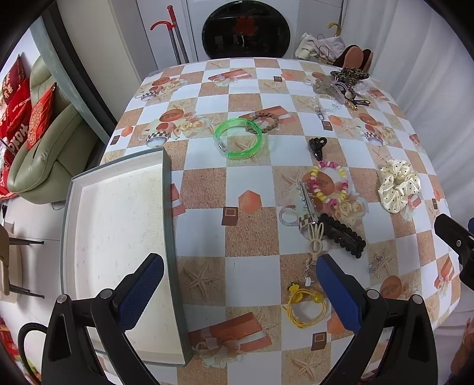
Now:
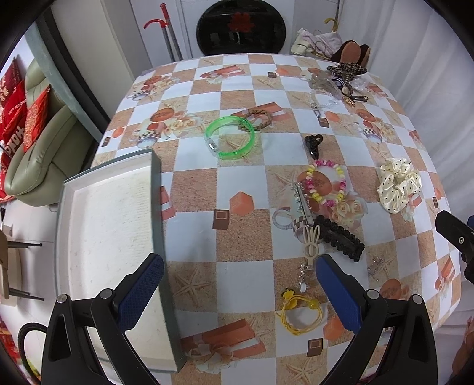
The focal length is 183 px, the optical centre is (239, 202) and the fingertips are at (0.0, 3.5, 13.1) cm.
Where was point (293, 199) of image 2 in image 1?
[299, 198]
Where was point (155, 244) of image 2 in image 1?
[165, 240]
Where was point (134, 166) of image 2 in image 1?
[144, 165]
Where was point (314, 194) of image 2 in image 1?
[318, 194]
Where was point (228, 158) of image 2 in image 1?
[236, 158]
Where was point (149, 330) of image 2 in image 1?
[156, 325]
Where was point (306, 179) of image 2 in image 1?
[311, 179]
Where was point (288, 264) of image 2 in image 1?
[293, 260]
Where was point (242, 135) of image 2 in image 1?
[249, 137]
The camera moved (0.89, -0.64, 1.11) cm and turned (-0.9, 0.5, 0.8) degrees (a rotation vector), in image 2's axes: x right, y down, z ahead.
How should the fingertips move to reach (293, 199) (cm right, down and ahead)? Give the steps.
Match in image 1: (299, 198)
Lens distortion: small
Corrected for the turn = (299, 198) rotated by (0.9, -0.5, -0.8) degrees = (297, 194)
Shift in y = 194 − 199 = -5 px, too small to triangulate
Estimated depth ≈ 23.1 cm
Right of the camera ≈ 7.2 cm
Down from the camera ≈ -0.4 cm
Offset = (right, down, depth) − fingertips = (7.2, -0.4, 23.1) − (0.0, 3.5, 13.1) = (7.2, -3.9, 10.0) cm
Between the fingers? no
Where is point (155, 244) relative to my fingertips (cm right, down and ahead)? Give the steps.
Match in image 1: (165, 240)
Lens distortion: too large to triangulate
Estimated depth ≈ 18.7 cm
Right of the camera ≈ -9.4 cm
Down from the camera ≈ 4.7 cm
Offset = (right, down, depth) − fingertips = (-9.4, 4.7, 18.7) − (0.0, 3.5, 13.1) = (-9.4, 1.2, 5.6) cm
Between the fingers? no
